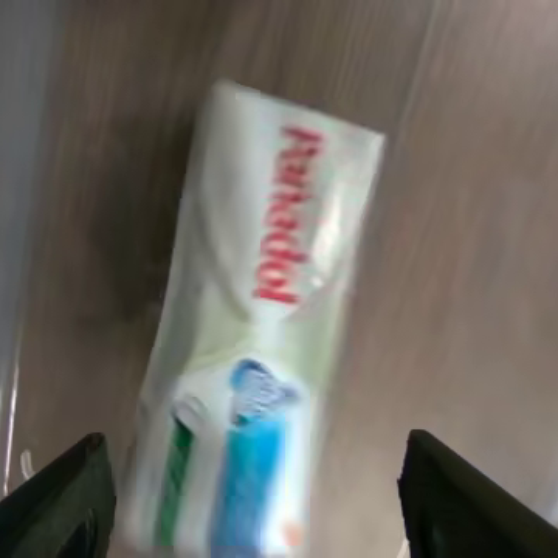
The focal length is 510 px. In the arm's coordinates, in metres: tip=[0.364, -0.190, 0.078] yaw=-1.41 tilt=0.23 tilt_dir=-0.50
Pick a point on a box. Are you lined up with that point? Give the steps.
Box: pixel (261, 310)
Where the gripper would land: (234, 354)
Error right in the image ≈ 0.007 m
Error up in the image ≈ 0.013 m
Image right, in the arm's axes = (cos(yaw), sin(yaw)) = (cos(-1.41), sin(-1.41)) = (0.160, -0.987)
Image up, in the arm's axes = (-sin(yaw), cos(yaw)) = (0.987, 0.160)
Move = error right * image right + error up * image up = 0.007 * (0.160, -0.987) + 0.013 * (0.987, 0.160) = (0.014, -0.005) m
Goal = tip + move = (0.364, -0.190) + (0.014, -0.005) = (0.378, -0.195) m
Distance to move = sqrt(0.014^2 + (-0.005)^2) = 0.015 m
Lined up (within 0.02 m)? 0.015 < 0.02, so yes
